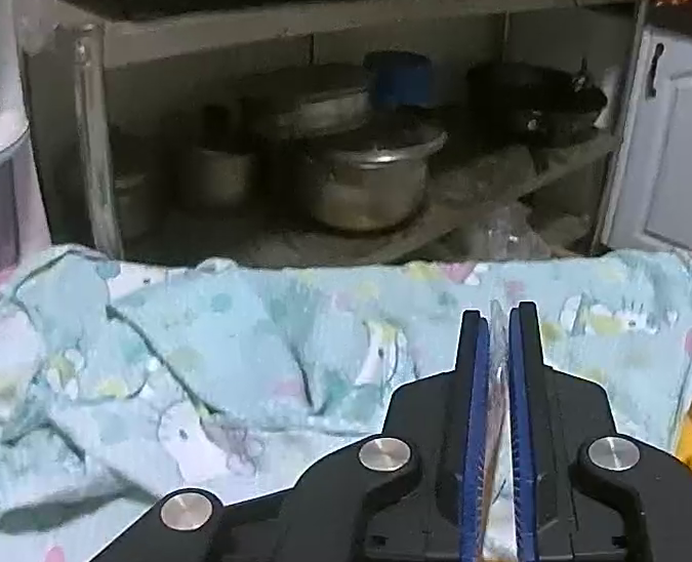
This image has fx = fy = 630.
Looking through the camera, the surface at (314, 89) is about 89.4 centimetres away.
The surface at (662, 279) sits 55.4 centimetres from the camera.
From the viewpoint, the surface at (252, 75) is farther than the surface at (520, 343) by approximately 93.5 centimetres.
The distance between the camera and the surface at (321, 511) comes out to 7.4 centimetres.
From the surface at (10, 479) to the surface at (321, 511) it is 34.8 centimetres.
